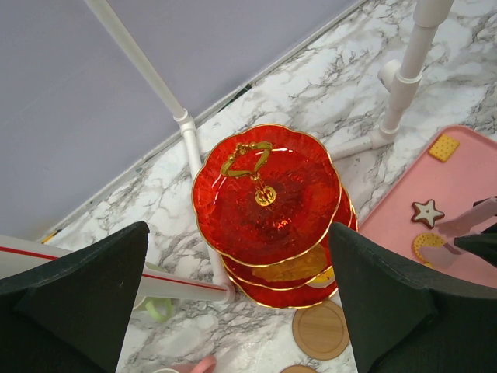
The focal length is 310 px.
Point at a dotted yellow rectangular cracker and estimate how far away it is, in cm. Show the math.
Position in the image: (446, 145)
Edges: (436, 141), (451, 153)
Size in pixels = sqrt((451 - 436)**2 + (153 - 141)**2) = 19 px
True size ~ 3.2 cm
Distance = focal length * true size / size in pixels = 310 * 3.2 / 19 = 52.2 cm
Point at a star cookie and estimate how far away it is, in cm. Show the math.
Position in the image: (427, 214)
Edges: (413, 202), (434, 221)
Size in pixels = sqrt((434 - 413)**2 + (221 - 202)**2) = 28 px
True size ~ 4.4 cm
Distance = focal length * true size / size in pixels = 310 * 4.4 / 28 = 48.7 cm
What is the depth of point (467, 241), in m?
0.359
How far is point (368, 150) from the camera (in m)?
0.571
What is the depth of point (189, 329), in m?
0.531
